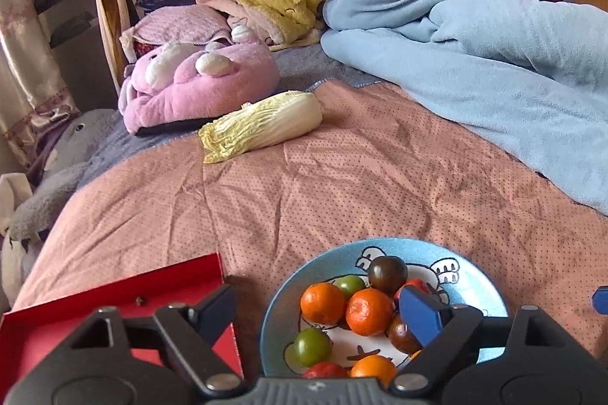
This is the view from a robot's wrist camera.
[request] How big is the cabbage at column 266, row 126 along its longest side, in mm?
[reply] Around 206 mm long.
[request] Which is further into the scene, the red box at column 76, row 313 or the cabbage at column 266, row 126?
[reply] The cabbage is further away.
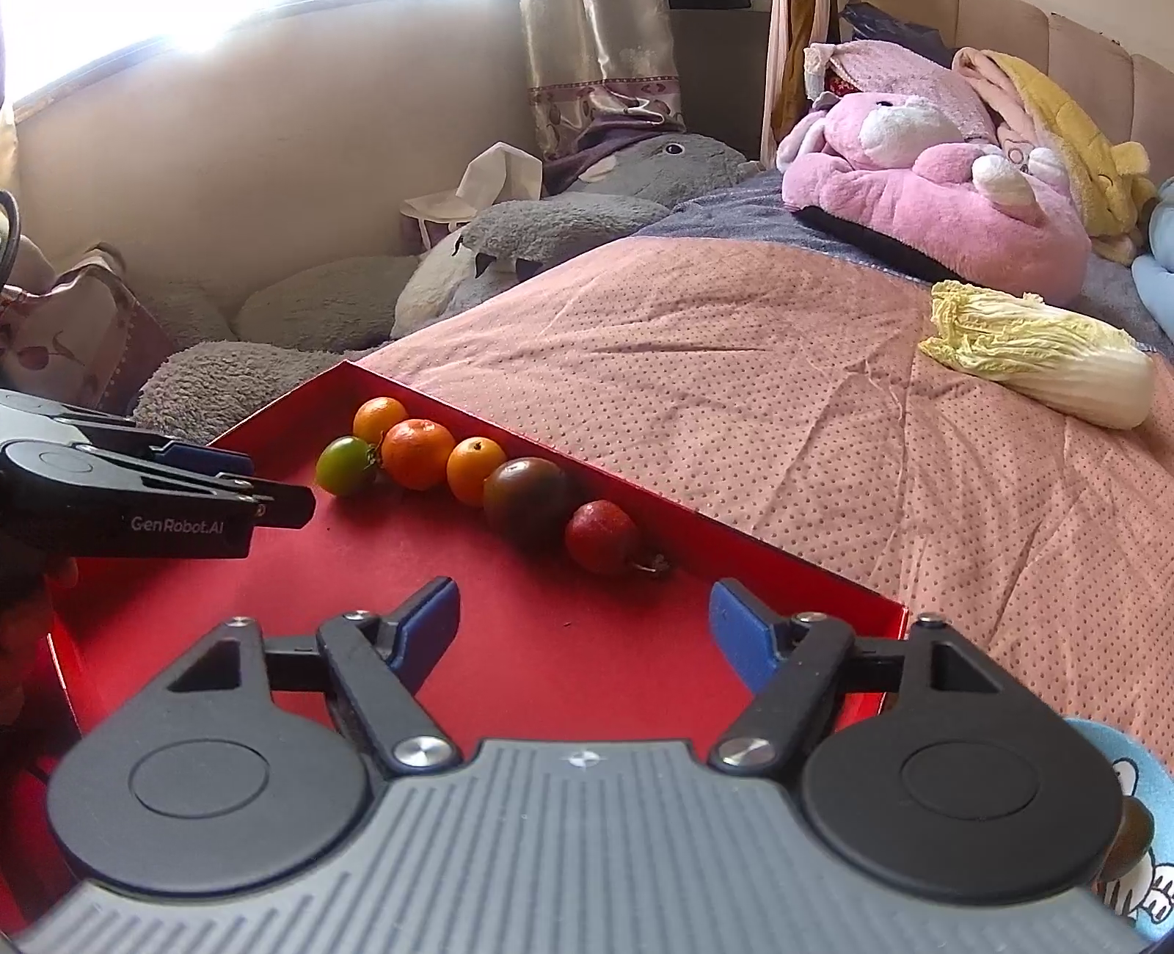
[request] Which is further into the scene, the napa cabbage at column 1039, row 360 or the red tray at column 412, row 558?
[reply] The napa cabbage is further away.
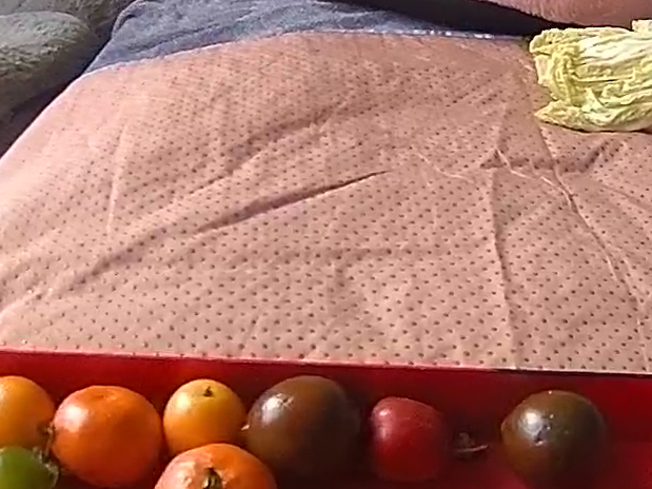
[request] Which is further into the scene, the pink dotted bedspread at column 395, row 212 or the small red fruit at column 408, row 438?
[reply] The pink dotted bedspread is further away.
